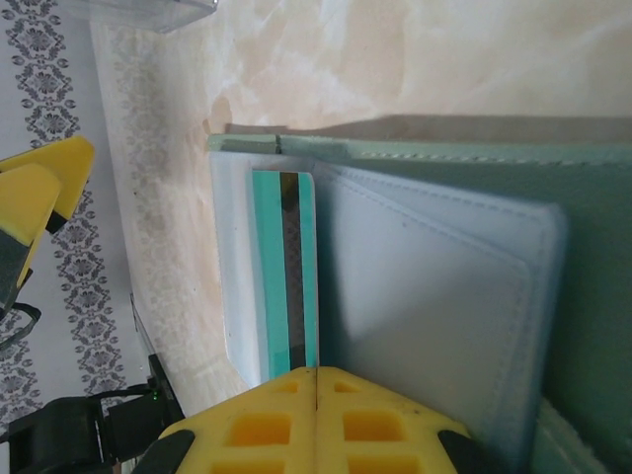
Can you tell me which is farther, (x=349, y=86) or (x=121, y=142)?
(x=121, y=142)

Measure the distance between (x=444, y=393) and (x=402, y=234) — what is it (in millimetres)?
31

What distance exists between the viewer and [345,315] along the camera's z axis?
99mm

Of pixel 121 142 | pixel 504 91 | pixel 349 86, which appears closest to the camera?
pixel 504 91

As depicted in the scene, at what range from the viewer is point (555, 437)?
0.192ft

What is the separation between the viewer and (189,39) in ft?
0.617

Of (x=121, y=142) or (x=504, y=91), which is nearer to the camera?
(x=504, y=91)

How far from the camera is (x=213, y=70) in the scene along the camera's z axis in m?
0.167

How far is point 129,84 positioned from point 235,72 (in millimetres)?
258

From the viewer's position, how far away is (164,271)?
360 mm

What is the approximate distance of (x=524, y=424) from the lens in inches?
2.38

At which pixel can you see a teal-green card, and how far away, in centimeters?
(286, 286), 10.6 centimeters

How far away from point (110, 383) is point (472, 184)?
832mm

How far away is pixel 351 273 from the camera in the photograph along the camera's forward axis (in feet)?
0.312

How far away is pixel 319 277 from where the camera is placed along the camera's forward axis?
4.27 inches

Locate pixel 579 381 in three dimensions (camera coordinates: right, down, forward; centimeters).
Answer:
(3.9, 2.1, 5.8)

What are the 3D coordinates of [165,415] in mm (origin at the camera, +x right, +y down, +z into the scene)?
(-172, 199, 441)

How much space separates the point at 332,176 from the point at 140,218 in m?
0.393
